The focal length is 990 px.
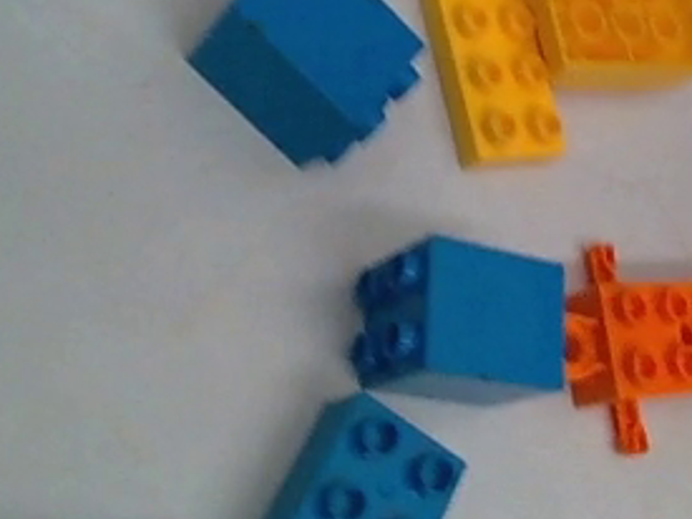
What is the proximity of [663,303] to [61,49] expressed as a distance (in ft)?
0.540

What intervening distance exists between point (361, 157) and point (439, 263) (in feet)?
0.157

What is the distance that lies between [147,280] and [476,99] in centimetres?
10.2

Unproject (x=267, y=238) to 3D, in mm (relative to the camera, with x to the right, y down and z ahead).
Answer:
(-18, -5, 241)

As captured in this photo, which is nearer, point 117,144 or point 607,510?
point 117,144

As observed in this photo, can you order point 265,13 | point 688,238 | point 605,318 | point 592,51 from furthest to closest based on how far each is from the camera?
point 688,238 > point 592,51 > point 605,318 > point 265,13

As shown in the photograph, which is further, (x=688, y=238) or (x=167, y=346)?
(x=688, y=238)

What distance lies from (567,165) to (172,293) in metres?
0.126

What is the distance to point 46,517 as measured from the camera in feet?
0.675

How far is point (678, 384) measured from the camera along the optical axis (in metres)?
0.262

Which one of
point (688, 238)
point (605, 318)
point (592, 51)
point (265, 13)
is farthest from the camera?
point (688, 238)

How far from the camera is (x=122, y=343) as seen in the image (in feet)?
0.723

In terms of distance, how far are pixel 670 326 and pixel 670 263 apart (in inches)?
1.44

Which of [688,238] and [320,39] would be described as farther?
[688,238]

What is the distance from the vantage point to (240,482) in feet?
0.734

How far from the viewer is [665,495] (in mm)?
275

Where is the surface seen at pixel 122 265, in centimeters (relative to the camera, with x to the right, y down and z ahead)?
(-4.8, 0.1, 22.5)

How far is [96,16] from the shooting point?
0.236m

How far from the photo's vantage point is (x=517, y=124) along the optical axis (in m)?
0.267

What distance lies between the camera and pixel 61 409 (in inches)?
8.33

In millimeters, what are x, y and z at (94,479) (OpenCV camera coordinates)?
(-50, 44, 211)

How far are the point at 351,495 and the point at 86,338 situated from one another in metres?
0.064

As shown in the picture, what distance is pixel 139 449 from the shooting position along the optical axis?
0.217m
